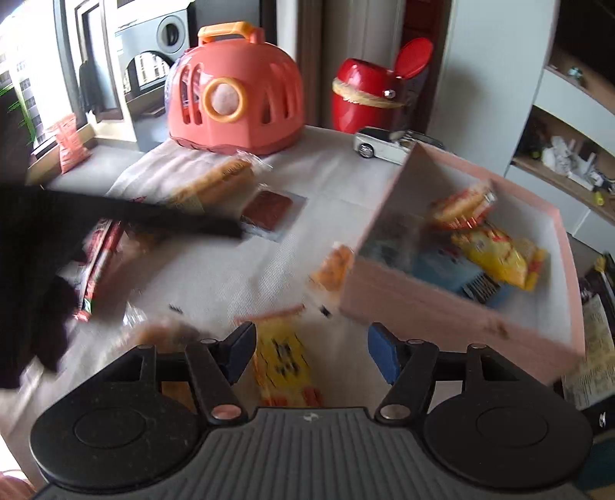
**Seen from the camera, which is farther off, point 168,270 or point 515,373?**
Point 168,270

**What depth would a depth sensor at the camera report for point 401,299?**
Roughly 17.6 cm

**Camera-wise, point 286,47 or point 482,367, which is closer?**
Point 482,367

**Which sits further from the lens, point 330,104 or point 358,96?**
Point 330,104

